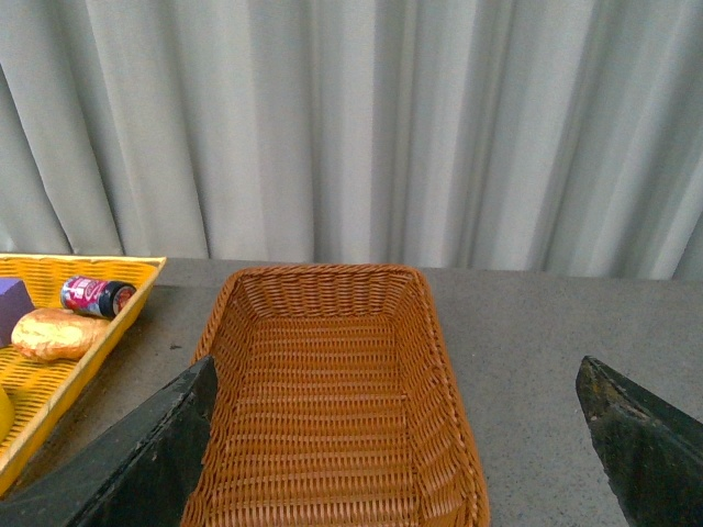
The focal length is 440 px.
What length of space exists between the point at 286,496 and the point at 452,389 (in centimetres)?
16.1

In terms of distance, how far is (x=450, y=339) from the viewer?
1.760 feet

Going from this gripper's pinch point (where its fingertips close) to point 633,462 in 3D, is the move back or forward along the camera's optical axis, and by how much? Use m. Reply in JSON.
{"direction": "back", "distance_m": 0.022}

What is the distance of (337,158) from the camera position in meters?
0.616

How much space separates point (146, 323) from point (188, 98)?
0.992ft

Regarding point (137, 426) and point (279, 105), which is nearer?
point (137, 426)

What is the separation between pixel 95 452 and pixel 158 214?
0.645m

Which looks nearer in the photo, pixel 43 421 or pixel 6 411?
pixel 43 421

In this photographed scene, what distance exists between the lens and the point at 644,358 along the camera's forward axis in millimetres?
511

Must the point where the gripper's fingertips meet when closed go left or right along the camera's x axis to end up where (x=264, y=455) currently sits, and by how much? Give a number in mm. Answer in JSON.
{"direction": "left", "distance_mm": 84}

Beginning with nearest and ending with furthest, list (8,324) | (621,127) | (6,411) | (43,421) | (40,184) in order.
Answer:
(43,421)
(6,411)
(8,324)
(621,127)
(40,184)

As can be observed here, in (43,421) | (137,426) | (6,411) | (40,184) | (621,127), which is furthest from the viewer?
(40,184)

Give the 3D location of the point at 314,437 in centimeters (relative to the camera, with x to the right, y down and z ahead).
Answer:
(-3.4, 15.3, 39.5)

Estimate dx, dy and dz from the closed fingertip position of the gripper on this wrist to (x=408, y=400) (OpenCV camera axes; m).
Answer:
(0.047, 0.106, 0.328)

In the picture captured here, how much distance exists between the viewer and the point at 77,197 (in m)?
0.638

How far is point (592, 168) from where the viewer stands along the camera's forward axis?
63.1 centimetres

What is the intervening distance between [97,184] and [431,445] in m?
0.594

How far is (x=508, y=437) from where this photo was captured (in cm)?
41.2

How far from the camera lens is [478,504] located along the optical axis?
0.947 ft

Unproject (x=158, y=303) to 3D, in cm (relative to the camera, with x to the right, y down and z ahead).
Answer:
(-26.5, 4.8, 59.8)

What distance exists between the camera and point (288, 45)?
0.523 m

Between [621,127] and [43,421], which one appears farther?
[621,127]

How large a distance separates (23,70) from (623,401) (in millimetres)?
698

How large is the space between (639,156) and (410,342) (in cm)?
41.1

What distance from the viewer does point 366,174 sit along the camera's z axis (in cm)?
61.1

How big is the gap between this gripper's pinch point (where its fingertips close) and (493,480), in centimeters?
33.4

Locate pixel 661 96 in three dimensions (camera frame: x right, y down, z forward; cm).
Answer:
(38.7, -21.7, 54.2)
